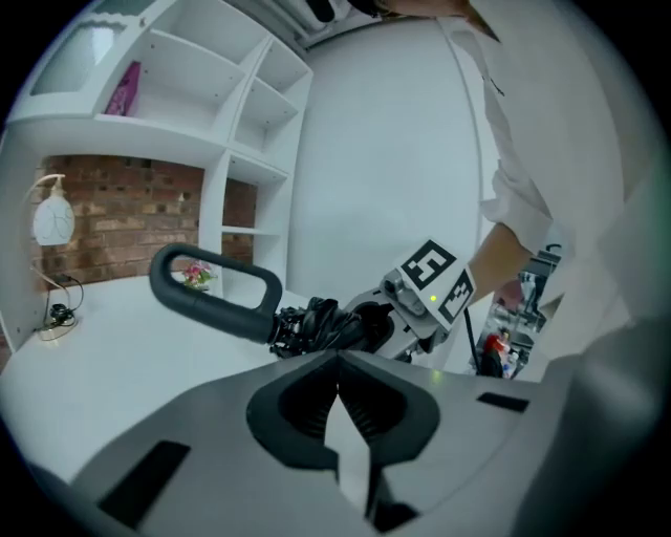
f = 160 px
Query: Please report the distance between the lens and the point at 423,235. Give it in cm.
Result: It's about 55.6 cm away.
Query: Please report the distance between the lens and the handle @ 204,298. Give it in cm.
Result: It's about 10.2 cm away.
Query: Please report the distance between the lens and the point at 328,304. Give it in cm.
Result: It's about 15.6 cm away.
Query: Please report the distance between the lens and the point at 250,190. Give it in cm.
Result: It's about 75.9 cm away.
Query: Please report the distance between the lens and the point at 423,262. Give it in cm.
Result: It's about 16.4 cm away.
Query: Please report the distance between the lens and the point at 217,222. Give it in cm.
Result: It's about 42.0 cm away.
